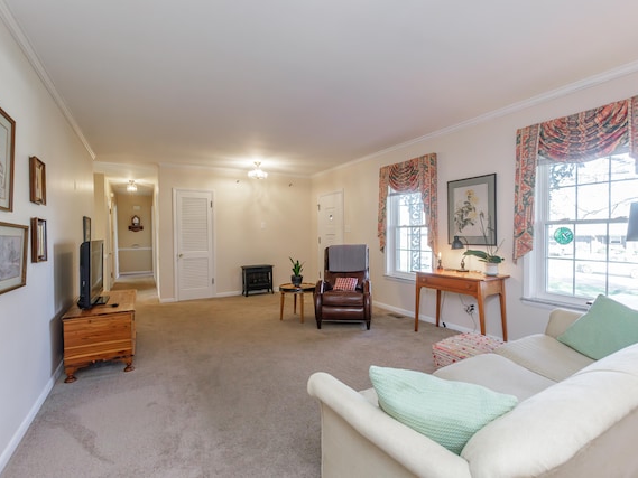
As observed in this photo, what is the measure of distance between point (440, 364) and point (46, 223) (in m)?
3.28

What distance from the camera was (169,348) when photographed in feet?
11.6

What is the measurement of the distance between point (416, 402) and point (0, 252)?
6.94 feet

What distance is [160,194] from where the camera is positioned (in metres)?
5.88

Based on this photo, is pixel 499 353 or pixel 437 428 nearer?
pixel 437 428

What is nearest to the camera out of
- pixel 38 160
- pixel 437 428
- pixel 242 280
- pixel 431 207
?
pixel 437 428

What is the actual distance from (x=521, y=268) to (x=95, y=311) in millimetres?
3974

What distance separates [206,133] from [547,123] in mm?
3698

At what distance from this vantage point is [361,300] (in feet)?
13.5

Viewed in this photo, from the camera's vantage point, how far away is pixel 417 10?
1.91 meters

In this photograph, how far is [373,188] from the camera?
531cm

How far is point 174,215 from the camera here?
593 cm

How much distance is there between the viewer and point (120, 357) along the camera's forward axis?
299 centimetres

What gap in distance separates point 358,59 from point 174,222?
458cm

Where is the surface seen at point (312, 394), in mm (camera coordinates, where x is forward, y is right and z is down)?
(1280, -23, 594)

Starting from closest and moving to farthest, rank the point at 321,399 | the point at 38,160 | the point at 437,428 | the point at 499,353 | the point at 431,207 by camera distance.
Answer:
1. the point at 437,428
2. the point at 321,399
3. the point at 499,353
4. the point at 38,160
5. the point at 431,207

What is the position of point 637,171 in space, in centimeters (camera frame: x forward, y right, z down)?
(245, 243, -51)

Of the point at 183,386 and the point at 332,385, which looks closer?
the point at 332,385

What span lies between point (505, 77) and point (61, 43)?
10.8ft

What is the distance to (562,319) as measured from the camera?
7.28 feet

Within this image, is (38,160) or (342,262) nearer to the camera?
(38,160)

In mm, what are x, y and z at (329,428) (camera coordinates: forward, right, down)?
(1312, 42, 742)

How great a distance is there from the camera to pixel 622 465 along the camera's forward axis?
1140 mm
